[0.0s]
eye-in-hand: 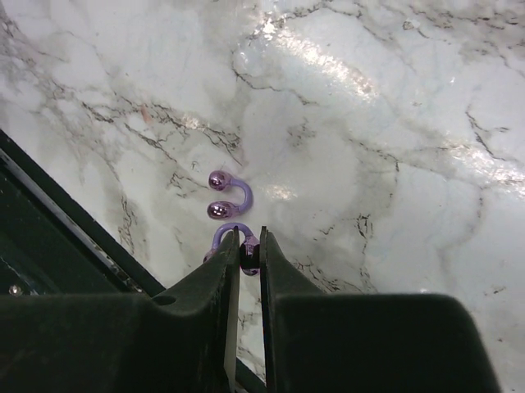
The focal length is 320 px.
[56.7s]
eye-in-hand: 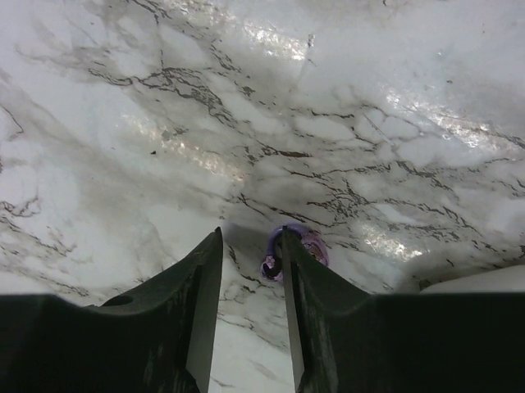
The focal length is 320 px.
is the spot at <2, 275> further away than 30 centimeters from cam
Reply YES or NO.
NO
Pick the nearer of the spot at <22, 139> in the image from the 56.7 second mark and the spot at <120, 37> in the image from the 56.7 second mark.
spot at <120, 37> in the image from the 56.7 second mark
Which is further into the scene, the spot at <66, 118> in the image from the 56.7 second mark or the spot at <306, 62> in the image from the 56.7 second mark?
spot at <66, 118> in the image from the 56.7 second mark
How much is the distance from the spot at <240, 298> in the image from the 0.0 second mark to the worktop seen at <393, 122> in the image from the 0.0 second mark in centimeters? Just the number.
13.8
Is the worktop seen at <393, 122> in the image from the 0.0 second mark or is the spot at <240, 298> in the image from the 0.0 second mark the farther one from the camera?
spot at <240, 298> in the image from the 0.0 second mark
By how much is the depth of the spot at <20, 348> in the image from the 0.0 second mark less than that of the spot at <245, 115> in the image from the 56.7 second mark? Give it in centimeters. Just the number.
10.6
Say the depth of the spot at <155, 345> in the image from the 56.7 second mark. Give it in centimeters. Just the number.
6.4
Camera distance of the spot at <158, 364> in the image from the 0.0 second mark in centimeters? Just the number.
4.6
